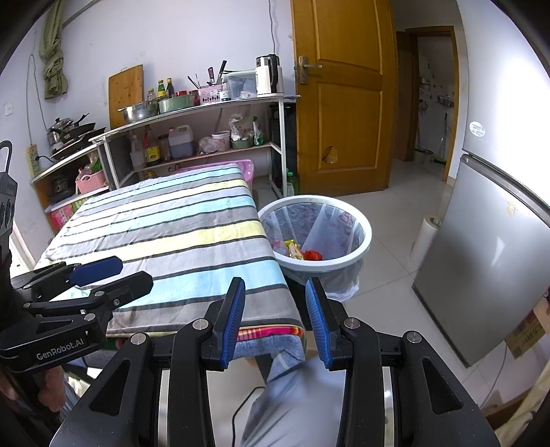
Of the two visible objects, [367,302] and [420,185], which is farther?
[420,185]

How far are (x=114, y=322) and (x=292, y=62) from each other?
5.591ft

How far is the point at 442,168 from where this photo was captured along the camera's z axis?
2.29 meters

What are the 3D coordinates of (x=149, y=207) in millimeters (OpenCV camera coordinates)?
(-293, -55, 436)

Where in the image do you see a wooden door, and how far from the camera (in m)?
(340, 96), 1.085 m

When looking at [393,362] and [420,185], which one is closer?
[393,362]

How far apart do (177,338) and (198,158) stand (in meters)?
1.36

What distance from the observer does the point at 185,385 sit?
0.05 metres

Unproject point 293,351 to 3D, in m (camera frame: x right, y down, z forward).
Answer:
(0.021, 0.129, 0.200)

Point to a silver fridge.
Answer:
(498, 224)

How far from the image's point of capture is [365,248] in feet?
1.12

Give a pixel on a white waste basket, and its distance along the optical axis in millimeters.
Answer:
(357,227), 439 millimeters

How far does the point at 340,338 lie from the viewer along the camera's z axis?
0.07 meters

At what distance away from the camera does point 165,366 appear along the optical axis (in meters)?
0.06

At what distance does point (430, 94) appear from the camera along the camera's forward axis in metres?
2.01

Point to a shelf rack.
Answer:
[207,154]

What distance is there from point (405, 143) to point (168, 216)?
294.2cm

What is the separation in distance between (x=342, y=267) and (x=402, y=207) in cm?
137.2

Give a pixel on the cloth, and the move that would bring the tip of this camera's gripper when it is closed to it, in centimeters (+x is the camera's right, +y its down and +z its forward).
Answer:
[171,234], offset (-18.0, -3.0, 21.1)

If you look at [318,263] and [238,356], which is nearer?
[238,356]

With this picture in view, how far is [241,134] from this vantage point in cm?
125.6

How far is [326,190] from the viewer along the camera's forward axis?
1450mm
